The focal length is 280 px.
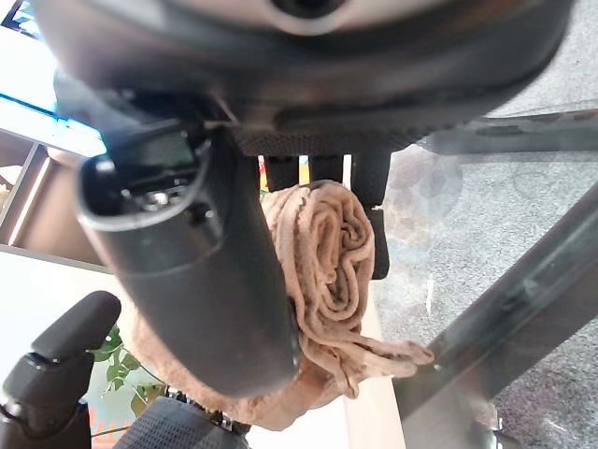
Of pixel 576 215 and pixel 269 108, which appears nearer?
pixel 269 108

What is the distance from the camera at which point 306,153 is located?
7.4 centimetres

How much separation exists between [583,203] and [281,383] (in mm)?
231

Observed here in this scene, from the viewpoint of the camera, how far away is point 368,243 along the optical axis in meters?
0.099

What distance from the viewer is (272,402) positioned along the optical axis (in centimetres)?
11.7

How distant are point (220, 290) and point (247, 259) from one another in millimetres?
10

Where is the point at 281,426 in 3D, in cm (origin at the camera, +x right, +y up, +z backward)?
(-0.7, -8.5, -12.4)

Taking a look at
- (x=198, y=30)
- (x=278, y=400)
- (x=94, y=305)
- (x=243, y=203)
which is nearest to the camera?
(x=198, y=30)

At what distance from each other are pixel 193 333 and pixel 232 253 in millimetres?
25

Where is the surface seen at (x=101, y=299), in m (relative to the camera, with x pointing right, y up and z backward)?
(-0.112, -0.038, -0.161)

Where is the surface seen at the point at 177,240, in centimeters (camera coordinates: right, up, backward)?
(-2.5, -0.2, -5.9)

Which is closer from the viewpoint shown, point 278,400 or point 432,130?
point 432,130

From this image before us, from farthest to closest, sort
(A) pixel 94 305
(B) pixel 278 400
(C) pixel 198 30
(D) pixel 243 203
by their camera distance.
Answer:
(A) pixel 94 305, (B) pixel 278 400, (D) pixel 243 203, (C) pixel 198 30

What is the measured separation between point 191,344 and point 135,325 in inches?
2.81

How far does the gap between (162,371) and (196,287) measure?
0.298 ft

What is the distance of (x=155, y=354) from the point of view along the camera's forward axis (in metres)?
0.128

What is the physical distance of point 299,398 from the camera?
11.7 centimetres

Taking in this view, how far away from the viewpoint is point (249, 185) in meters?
0.070

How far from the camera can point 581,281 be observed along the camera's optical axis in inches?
7.07

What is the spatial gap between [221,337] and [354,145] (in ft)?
0.202

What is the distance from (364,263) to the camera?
10.0 cm

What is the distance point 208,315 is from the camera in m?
0.071
